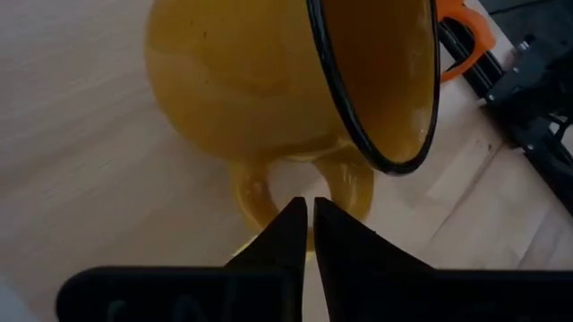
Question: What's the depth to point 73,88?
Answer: 0.157 m

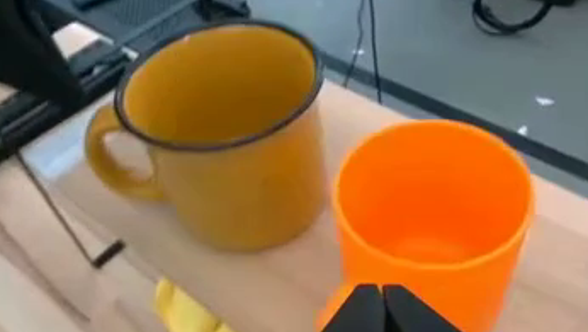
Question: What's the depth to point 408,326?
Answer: 0.083 m

